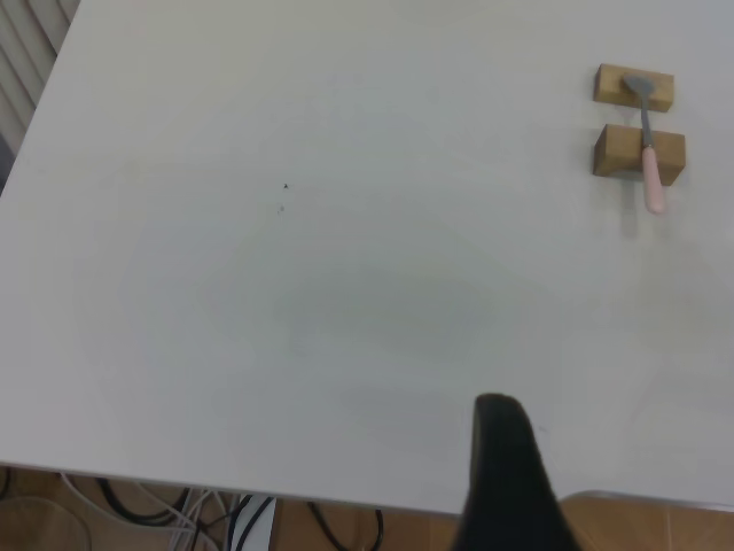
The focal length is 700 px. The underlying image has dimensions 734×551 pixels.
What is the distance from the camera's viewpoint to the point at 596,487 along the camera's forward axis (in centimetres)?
44.9

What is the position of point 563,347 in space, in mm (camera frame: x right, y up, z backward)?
(131, -44, -488)

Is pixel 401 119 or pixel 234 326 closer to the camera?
pixel 234 326

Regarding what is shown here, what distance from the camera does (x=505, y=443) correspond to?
104 mm

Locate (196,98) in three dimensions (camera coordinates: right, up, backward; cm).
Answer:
(-14.4, 15.1, -57.3)

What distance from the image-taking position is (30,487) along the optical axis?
1191 mm

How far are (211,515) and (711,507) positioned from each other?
0.905 meters

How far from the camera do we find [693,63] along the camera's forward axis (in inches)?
23.84

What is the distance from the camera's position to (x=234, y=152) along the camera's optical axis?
551 mm

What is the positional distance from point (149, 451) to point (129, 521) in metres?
0.818

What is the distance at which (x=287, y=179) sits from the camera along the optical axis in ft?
1.777

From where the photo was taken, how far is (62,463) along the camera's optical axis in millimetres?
444

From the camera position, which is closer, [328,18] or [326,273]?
[326,273]

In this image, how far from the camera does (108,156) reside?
54.5 centimetres

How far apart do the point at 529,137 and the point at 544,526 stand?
514 millimetres

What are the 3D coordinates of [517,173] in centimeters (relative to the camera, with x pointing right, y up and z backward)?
(11.2, 8.6, -55.0)

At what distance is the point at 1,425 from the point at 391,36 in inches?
16.75

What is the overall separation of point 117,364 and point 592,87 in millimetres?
431

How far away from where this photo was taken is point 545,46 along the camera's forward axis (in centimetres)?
60.9

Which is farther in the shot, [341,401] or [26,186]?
[26,186]

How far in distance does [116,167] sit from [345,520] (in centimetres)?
78.5

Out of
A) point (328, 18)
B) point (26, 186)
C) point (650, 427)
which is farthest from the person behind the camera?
point (328, 18)

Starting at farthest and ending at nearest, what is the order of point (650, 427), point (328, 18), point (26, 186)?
point (328, 18) → point (26, 186) → point (650, 427)
